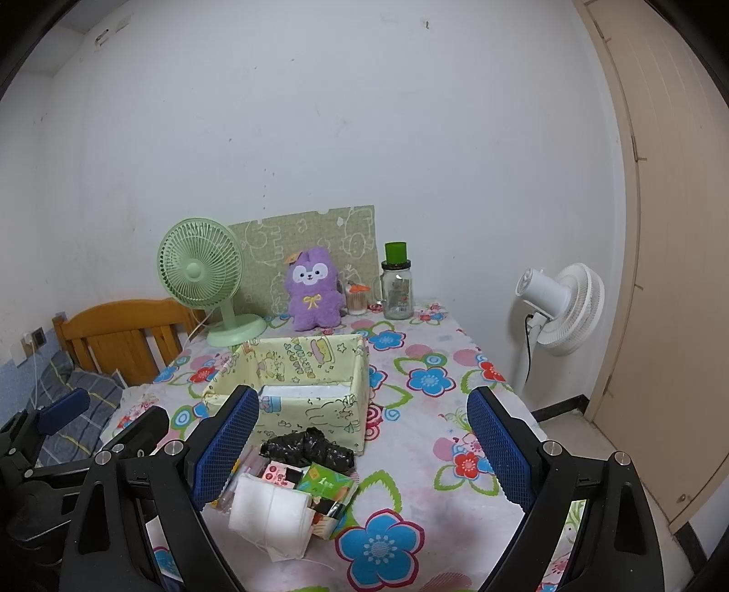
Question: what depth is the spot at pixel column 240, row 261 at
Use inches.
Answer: Its depth is about 22.3 in.

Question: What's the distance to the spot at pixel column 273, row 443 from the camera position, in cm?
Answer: Maybe 27.8 cm.

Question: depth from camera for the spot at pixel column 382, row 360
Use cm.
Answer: 52.0 cm.

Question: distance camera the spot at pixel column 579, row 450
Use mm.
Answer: 876 mm from the camera.

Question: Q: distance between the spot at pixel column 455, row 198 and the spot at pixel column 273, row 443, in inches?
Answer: My estimate is 29.3 in.

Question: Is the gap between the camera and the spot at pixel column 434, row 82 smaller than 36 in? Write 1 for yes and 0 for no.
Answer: 1

